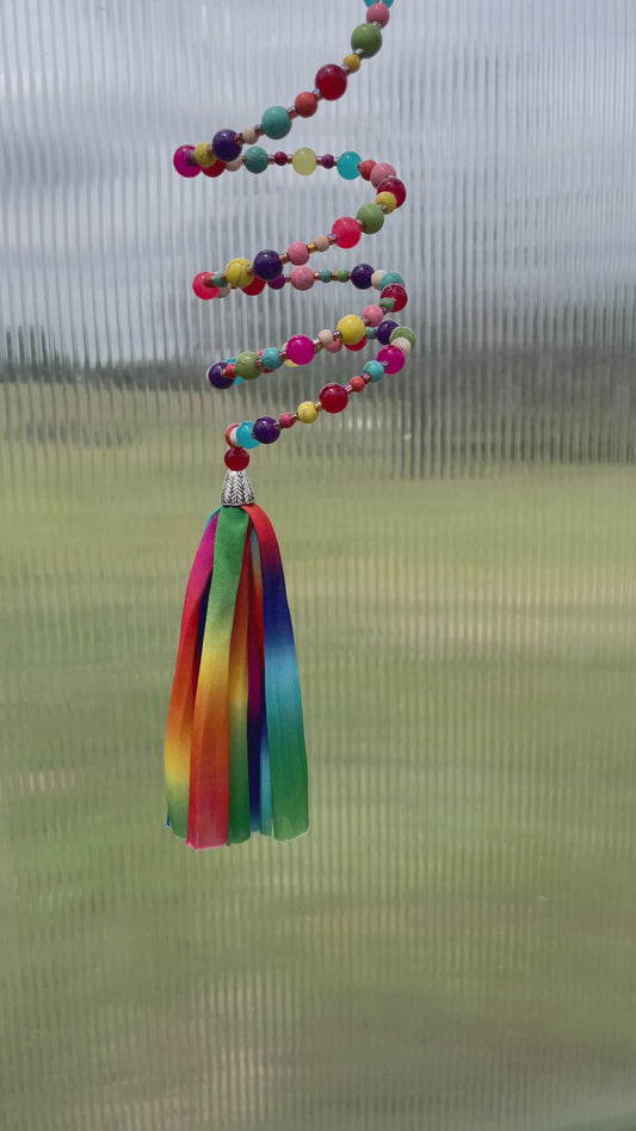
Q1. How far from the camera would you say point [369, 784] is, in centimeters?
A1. I'd estimate 53.1 cm.

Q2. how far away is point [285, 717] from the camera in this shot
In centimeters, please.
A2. Its depth is about 41.1 cm.

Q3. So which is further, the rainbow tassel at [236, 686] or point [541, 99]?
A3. It's point [541, 99].

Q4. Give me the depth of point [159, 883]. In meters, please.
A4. I'd say 0.527 m.

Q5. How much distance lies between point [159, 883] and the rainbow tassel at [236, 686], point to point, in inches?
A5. Roughly 5.9 in.

